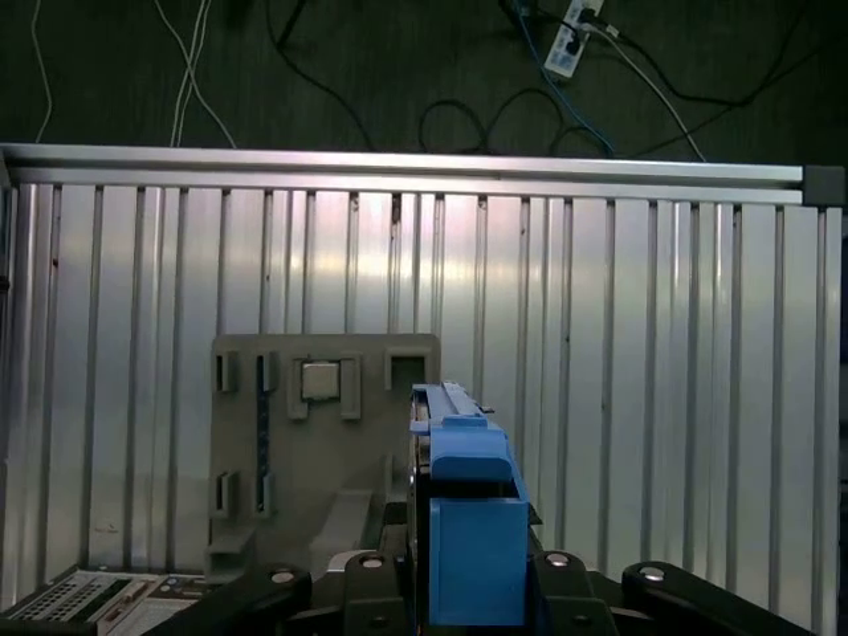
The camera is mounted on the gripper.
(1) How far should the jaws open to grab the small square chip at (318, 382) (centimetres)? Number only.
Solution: 3.4
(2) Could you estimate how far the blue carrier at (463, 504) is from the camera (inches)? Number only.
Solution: 4.4
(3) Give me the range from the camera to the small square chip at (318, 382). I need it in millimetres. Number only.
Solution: 468
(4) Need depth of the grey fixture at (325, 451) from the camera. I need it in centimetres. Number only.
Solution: 47.6
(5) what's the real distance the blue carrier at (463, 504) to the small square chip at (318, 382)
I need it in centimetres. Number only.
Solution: 37.0
